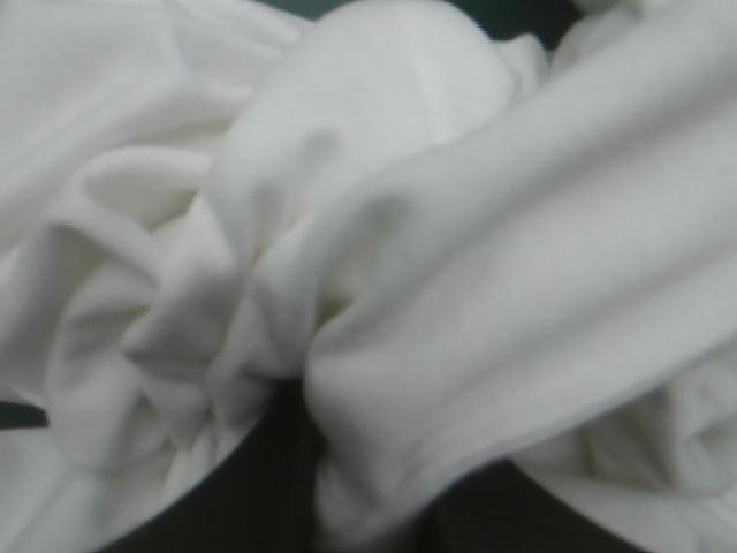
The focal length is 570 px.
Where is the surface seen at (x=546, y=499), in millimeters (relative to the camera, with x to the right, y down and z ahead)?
(22, 30, 70)

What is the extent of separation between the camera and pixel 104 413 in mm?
116

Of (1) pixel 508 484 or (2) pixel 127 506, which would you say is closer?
(1) pixel 508 484

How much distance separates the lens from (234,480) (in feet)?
0.24

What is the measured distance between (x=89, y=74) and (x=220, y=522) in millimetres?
91

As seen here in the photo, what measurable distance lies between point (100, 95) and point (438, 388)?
88 millimetres

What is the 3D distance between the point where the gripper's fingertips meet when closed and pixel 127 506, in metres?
0.06

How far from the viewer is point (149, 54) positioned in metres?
0.11

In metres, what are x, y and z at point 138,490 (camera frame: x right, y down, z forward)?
(-0.048, 0.052, 0.123)

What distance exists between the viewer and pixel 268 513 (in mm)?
66

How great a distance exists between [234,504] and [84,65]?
0.296 ft

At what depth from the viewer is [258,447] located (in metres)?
0.08

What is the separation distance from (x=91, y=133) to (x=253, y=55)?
35 millimetres

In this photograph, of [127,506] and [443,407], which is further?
[127,506]

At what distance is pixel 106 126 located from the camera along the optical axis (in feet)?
0.36

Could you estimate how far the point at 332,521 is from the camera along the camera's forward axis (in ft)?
0.27

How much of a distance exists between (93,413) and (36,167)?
1.94 inches

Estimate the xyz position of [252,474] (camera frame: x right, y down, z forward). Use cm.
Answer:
(-1.5, 3.0, 7.5)

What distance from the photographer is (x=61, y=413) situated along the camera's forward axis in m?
0.12

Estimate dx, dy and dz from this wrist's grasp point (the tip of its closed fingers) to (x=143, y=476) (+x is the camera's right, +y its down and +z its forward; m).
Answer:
(-0.049, 0.018, 0.003)

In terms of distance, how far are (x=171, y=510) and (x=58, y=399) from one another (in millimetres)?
61

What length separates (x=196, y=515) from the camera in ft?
0.21
